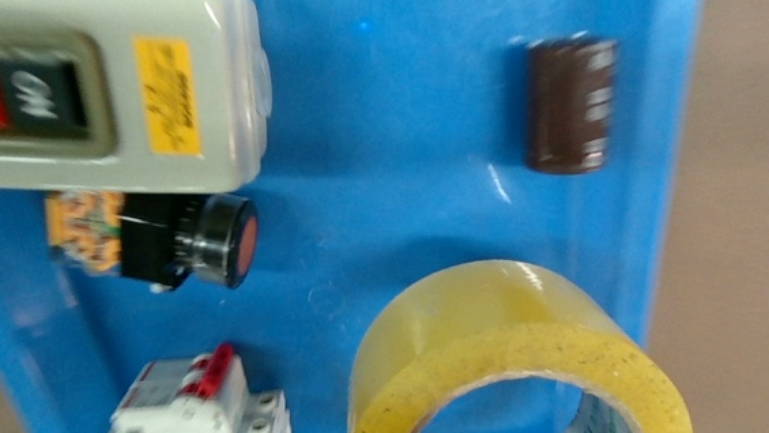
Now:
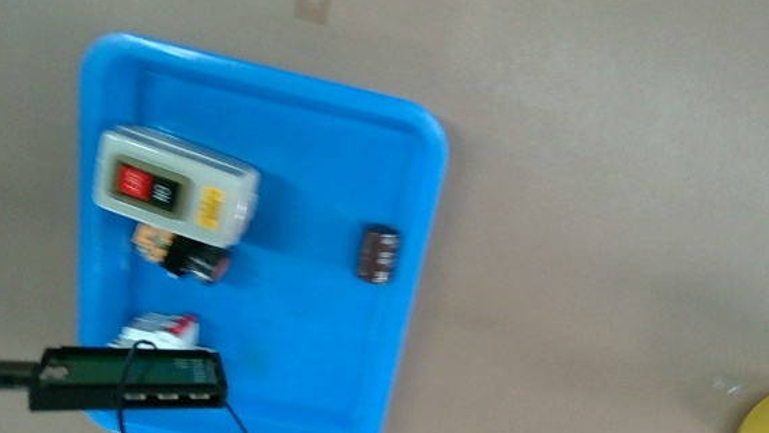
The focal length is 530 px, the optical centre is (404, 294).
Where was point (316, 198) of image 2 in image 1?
[397, 21]
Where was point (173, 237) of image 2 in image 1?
[121, 204]
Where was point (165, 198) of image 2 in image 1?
[50, 107]
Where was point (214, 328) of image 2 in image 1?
[271, 355]
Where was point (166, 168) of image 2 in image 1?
[15, 22]
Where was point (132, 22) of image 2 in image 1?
out of view
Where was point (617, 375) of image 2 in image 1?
out of view
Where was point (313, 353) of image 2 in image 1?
hidden
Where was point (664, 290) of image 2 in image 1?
out of view
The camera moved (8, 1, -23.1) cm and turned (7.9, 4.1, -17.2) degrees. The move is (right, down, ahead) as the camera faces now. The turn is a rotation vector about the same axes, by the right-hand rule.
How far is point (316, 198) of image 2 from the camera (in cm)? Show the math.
Same point in image 1: (397, 21)
Lens distortion: small
Corrected for the turn = (397, 21) rotated by (-7.9, -4.1, 17.2) degrees = (427, 111)
Shift in x = 427 − 316 = 111 px
Pixels from centre = 427 − 404 = 23 px
Depth = (focal length × move right − pixels from centre × move ahead) / shift = (530 × 8 − 23 × (-23.1)) / 111 = (4240 − (-531.3)) / 111 = 4771.3 / 111 = 43.0 cm
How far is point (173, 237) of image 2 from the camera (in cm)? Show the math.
Same point in image 1: (121, 204)
Lens distortion: small
Corrected for the turn = (121, 204) rotated by (-7.9, -4.1, 17.2) degrees = (108, 189)
Shift in x = 108 − 173 = -65 px
Pixels from centre = 108 − 404 = -296 px
Depth = (focal length × move right − pixels from centre × move ahead) / shift = (530 × 8 − (-296) × (-23.1)) / (-65) = (4240 − 6837.6) / (-65) = -2597.6 / (-65) = 40.0 cm
